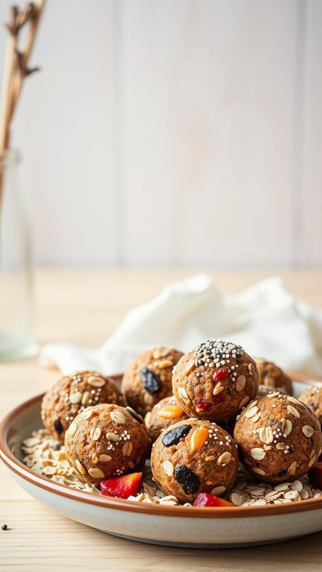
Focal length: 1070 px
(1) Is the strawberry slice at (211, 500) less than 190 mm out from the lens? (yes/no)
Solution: no
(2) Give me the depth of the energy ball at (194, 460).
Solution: about 478 mm
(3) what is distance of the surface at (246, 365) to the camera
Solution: about 513 mm
